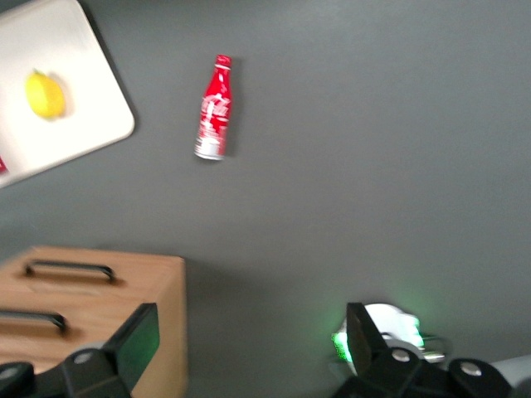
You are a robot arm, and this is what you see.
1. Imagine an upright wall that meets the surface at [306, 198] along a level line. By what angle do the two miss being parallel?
90 degrees
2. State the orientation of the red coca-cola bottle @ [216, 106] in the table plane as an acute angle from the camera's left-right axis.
78 degrees
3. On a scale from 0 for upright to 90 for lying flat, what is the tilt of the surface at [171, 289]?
2 degrees
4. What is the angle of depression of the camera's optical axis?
74 degrees
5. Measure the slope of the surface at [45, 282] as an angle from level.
89 degrees
